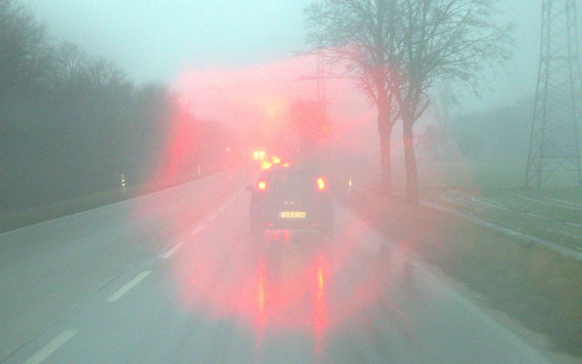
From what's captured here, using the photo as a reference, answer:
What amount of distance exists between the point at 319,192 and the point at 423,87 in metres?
21.3

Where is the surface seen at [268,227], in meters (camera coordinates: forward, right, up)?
(22.98, -0.41, -0.85)

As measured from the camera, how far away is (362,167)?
51.2 metres

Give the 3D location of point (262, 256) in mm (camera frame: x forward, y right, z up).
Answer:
(23017, -540, -1388)

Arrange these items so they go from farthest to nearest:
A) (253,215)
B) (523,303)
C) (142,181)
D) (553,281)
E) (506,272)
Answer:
(142,181) → (253,215) → (506,272) → (553,281) → (523,303)

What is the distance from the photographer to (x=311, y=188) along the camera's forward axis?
23.0 m

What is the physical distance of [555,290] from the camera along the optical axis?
14.4m

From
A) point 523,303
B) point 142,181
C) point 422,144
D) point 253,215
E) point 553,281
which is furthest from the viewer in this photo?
point 142,181

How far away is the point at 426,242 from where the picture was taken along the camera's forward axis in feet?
76.9

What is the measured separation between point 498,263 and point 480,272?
0.81 m

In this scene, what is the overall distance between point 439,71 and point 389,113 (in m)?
14.7

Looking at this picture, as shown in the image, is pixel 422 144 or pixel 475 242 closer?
pixel 475 242

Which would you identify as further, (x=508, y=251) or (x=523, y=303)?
(x=508, y=251)

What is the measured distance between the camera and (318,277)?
22.9m

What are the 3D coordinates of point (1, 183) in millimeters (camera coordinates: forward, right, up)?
(42944, -10119, -65)

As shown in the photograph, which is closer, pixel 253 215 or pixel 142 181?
pixel 253 215

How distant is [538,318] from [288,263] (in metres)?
11.0

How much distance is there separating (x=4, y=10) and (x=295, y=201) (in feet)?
83.1

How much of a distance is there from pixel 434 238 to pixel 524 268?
6.36m

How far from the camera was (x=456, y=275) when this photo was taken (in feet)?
55.6

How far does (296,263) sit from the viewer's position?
23.0m

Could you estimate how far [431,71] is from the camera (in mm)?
43935

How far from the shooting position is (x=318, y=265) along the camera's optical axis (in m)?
23.0
